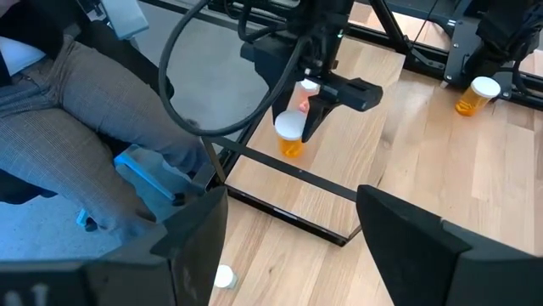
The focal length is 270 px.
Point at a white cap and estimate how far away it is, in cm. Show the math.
Pixel: (485, 86)
Edges: (472, 82), (499, 91)
Apparent size = sqrt((499 - 472)^2 + (91 - 82)^2) = 28 px
True size ≈ 4.8 cm
Depth = focal length * true size / apparent size = 270 * 4.8 / 28 = 46.3 cm
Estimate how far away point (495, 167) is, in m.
0.481
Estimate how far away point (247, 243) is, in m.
0.419
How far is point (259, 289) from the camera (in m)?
0.387
